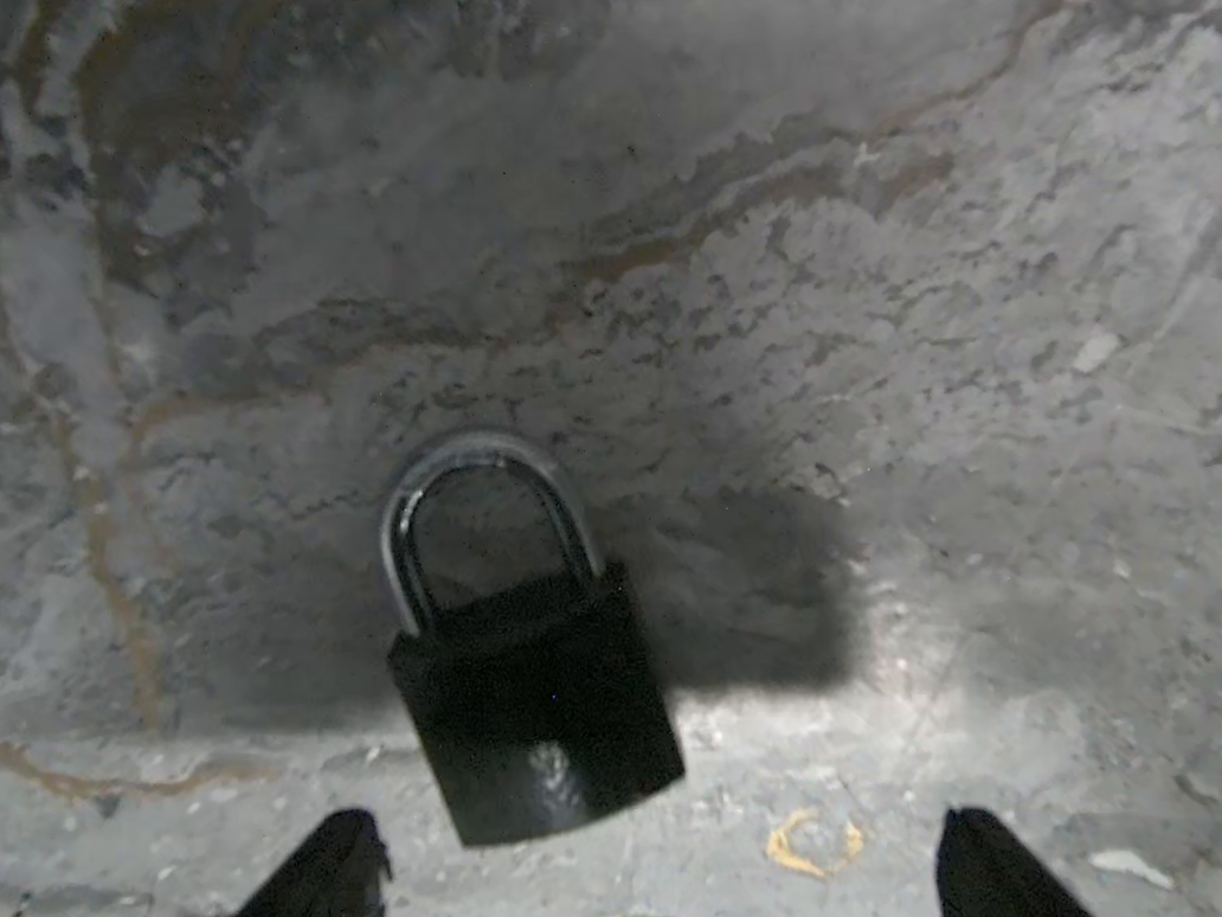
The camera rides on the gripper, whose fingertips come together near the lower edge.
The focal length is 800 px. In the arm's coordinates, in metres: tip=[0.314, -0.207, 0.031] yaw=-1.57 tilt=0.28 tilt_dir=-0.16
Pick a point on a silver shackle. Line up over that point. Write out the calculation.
Silver shackle: pixel (475, 446)
Spot straight below the gripper: (655, 812)
Error right in the picture ~ -0.023 m
Error up in the picture ~ 0.045 m
Picture right, in the arm's axes = (cos(yaw), sin(yaw)) = (cos(-1.57), sin(-1.57)) = (0.001, -1.000)
Picture up, in the arm's axes = (-sin(yaw), cos(yaw)) = (1.000, 0.001)
Move = error right * picture right + error up * picture up = -0.023 * (0.001, -1.000) + 0.045 * (1.000, 0.001) = (0.045, 0.023) m
New position = tip + move = (0.314, -0.207) + (0.045, 0.023) = (0.359, -0.184) m
Distance to move = sqrt(0.045**2 + 0.023**2) = 0.051 m
Lined up already (within 0.02 m)? 0.051 >= 0.02, so no
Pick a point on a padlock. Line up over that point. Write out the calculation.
Padlock: pixel (531, 683)
Spot straight below the gripper: (655, 812)
Error right in the picture ~ -0.016 m
Error up in the picture ~ 0.019 m
Picture right, in the arm's axes = (cos(yaw), sin(yaw)) = (cos(-1.57), sin(-1.57)) = (0.001, -1.000)
Picture up, in the arm's axes = (-sin(yaw), cos(yaw)) = (1.000, 0.001)
Move = error right * picture right + error up * picture up = -0.016 * (0.001, -1.000) + 0.019 * (1.000, 0.001) = (0.019, 0.016) m
New position = tip + move = (0.314, -0.207) + (0.019, 0.016) = (0.333, -0.191) m
Distance to move = sqrt(0.019**2 + 0.016**2) = 0.025 m
Lined up already (within 0.02 m)? 0.025 >= 0.02, so no
